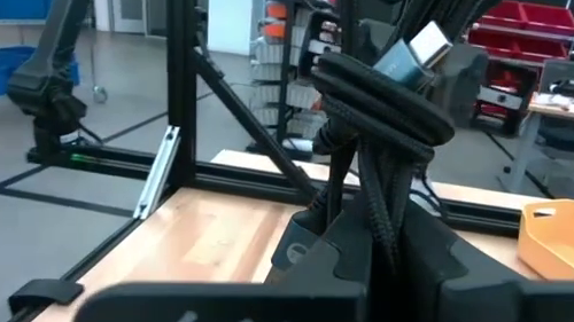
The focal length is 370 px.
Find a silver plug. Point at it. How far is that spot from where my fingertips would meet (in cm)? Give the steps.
Where the fingertips would meet: at (373, 204), depth ≈ 10.9 cm
Silver plug: at (428, 46), depth ≈ 8.2 cm
Forward = object depth - fingertip depth = 8.2 - 10.9 = -2.7 cm
Right of the fingertips ≈ 1.0 cm
Down from the fingertips ≈ -4.0 cm
Total distance = √(forward² + right² + down²) = √((-2.7)² + 1.0² + (-4.0)²) = 4.9 cm
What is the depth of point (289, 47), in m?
2.469
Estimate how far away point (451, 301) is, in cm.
5.2
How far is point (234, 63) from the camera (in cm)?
502.2
